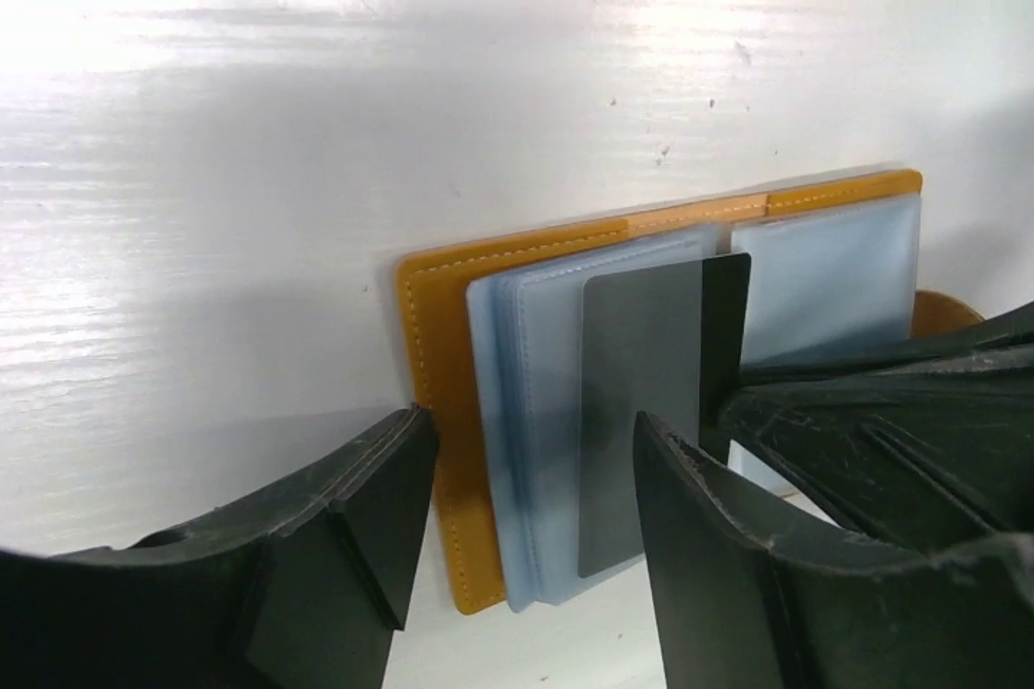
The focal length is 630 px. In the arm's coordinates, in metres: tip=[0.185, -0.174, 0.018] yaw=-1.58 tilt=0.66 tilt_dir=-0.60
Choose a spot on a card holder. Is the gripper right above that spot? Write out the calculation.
Card holder: at (437, 272)
Going straight down, the gripper lands at: (521, 410)
Gap right in the picture ≈ -0.017 m
Gap up in the picture ≈ 0.036 m
Picture right, in the arm's axes = (cos(yaw), sin(yaw)) = (cos(-1.58), sin(-1.58)) = (-0.009, -1.000)
Picture up, in the arm's axes = (-sin(yaw), cos(yaw)) = (1.000, -0.009)
Move = gap right * picture right + gap up * picture up = -0.017 * (-0.009, -1.000) + 0.036 * (1.000, -0.009) = (0.036, 0.017) m
Target = tip + move = (0.185, -0.174) + (0.036, 0.017) = (0.221, -0.157) m
Distance to move = sqrt(0.036^2 + 0.017^2) = 0.040 m
Lined up (within 0.02 m)? 0.040 >= 0.02, so no
